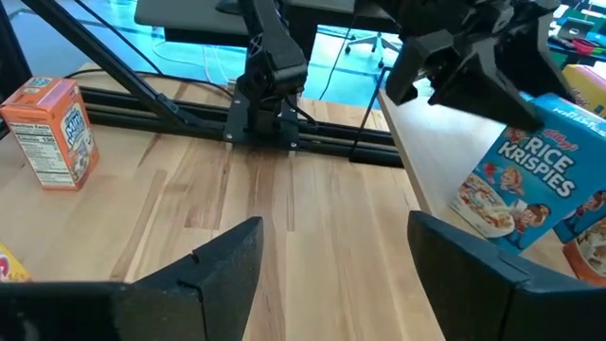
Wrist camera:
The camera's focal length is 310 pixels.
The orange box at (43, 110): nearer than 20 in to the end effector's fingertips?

yes

